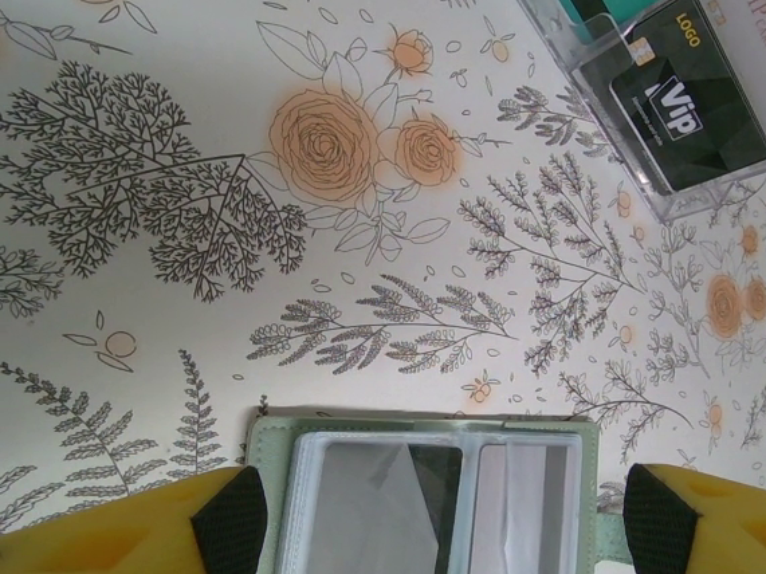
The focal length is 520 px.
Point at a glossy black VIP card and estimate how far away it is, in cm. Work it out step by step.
Location: (684, 102)
Endpoints: (642, 20), (720, 176)
Span in pixels = sqrt((720 - 642)**2 + (176 - 20)**2) = 174 px
Physical span ~ 8.7 cm
Depth = focal length * physical span / span in pixels = 520 * 8.7 / 174 = 26.0 cm
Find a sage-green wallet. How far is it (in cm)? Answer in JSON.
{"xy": [404, 518], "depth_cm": 18.0}
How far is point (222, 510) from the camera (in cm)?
7.7
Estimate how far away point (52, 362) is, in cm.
13.7
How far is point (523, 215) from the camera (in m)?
0.231
